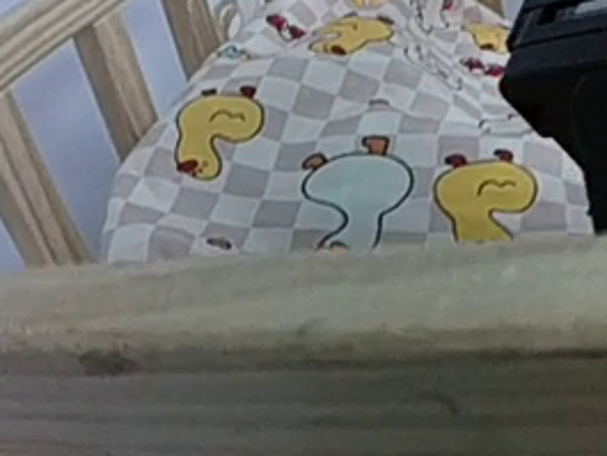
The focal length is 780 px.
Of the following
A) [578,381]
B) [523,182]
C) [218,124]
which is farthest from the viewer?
[218,124]

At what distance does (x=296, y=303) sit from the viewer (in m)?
0.078

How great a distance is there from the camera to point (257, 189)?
1.001ft

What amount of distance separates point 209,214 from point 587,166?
194 millimetres

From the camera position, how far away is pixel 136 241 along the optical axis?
29.2 centimetres

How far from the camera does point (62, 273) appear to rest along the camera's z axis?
0.098 m

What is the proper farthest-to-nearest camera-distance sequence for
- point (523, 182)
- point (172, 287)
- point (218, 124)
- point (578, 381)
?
1. point (218, 124)
2. point (523, 182)
3. point (172, 287)
4. point (578, 381)

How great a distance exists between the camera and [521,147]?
11.48 inches

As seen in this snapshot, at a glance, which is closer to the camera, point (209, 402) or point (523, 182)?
point (209, 402)

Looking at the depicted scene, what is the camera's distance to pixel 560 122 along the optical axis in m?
0.140

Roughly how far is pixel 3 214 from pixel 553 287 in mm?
305

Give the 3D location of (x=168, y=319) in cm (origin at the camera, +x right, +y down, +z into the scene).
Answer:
(-1.5, 1.0, 8.3)

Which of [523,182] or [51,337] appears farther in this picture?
[523,182]

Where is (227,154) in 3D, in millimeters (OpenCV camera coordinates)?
(-31, -29, 314)

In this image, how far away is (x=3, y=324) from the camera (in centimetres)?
9.3

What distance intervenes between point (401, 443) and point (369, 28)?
32.4 cm

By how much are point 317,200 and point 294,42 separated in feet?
0.468

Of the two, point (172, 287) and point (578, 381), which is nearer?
point (578, 381)

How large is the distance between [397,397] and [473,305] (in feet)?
0.039

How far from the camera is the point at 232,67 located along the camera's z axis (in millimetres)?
355

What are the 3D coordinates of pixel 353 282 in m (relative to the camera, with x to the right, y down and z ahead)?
(0.005, 0.005, 0.077)

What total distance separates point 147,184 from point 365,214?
8.8 centimetres

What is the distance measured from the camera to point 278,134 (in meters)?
0.321
